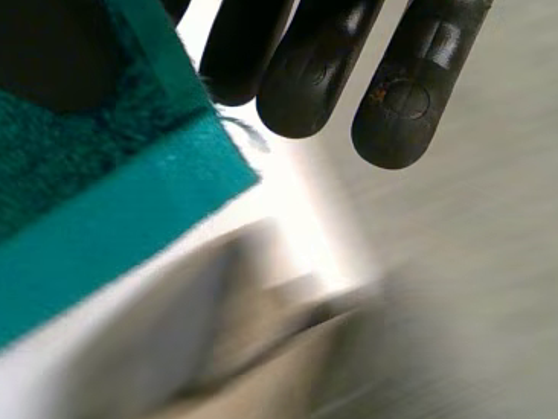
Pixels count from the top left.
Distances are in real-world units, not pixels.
Going straight from the spot at column 20, row 381 to the spot at column 523, row 281 covers 55.4 cm.
The z-distance from the camera to the spot at column 546, row 168 is 60.8 cm.
Looking through the camera, the spot at column 493, row 153 is about 62.5 cm away.
Of the spot at column 17, row 399 and the spot at column 482, row 209, the one sitting further away is the spot at column 482, row 209.
A straight line from the spot at column 546, row 168 to the spot at column 493, row 153 would be 4.9 cm long.
